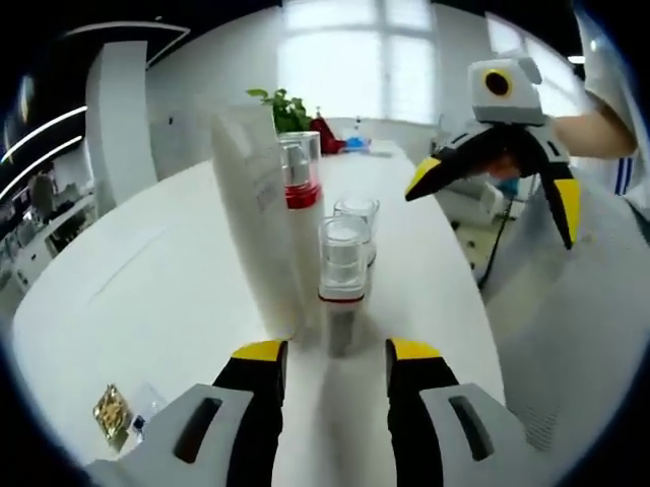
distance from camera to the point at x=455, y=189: 1565 millimeters
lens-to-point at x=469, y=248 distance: 1580 millimeters
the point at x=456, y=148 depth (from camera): 159 millimeters
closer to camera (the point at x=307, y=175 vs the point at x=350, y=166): the point at x=307, y=175
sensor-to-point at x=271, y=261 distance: 111 millimeters
